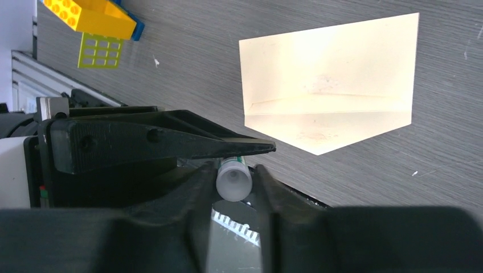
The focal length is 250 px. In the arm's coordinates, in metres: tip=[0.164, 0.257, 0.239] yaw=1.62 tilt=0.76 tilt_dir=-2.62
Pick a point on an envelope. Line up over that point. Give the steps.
Envelope: at (327, 76)
Where the gripper would land: (233, 169)
Offset right in the image ≈ 0.035 m
Offset up in the image ≈ 0.063 m
Image right, in the arm's axes = (cos(yaw), sin(yaw)) = (cos(1.62), sin(1.62)) = (-0.049, 0.999)
Image up, in the arm's axes = (-sin(yaw), cos(yaw)) = (-0.999, -0.049)
Move = offset right · image right + offset up · image up = 0.035 · (-0.049, 0.999) + 0.063 · (-0.999, -0.049) = (-0.065, 0.032) m
New position = tip + move = (0.164, 0.257) + (-0.065, 0.032) = (0.099, 0.289) m
Length of the move = √((-0.065)² + 0.032²) = 0.072 m
Lined up to begin with (within 0.02 m)? 0.072 ≥ 0.02, so no
